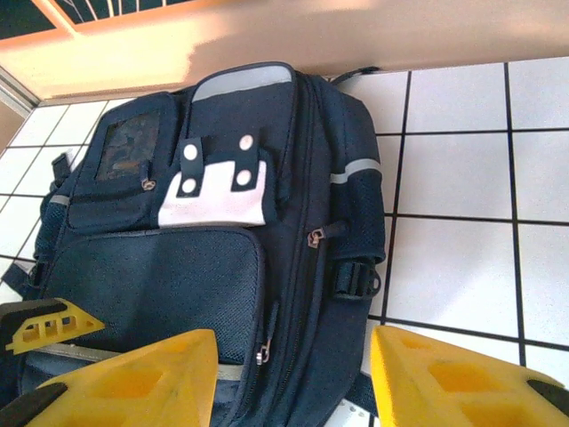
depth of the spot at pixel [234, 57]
Its depth is about 19.7 in.

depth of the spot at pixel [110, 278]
Its depth is about 11.8 in.

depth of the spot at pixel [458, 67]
Its depth is about 15.7 in.

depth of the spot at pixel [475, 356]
Its depth is about 2.8 in.

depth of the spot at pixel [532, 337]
Its depth is about 10.1 in.

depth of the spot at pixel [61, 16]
Its depth is about 20.6 in.

